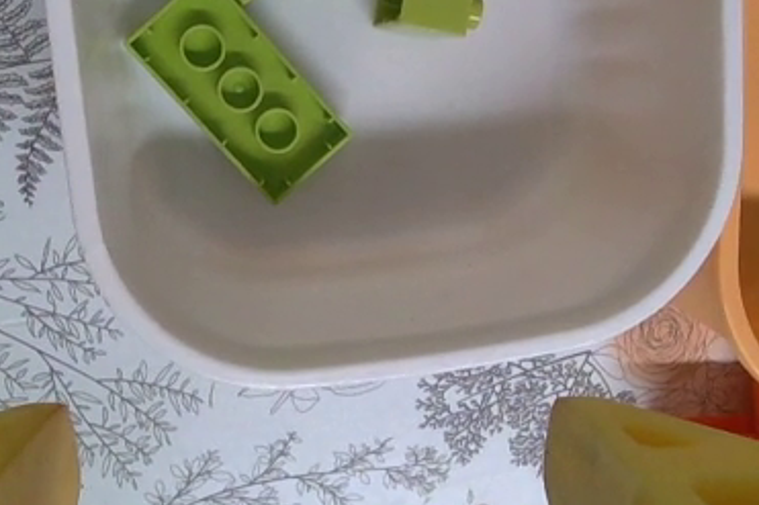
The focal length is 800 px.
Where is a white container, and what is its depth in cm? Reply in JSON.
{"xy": [528, 189], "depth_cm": 25.8}
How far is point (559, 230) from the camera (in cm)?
23.9
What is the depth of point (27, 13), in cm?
23.3
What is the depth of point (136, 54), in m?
0.22
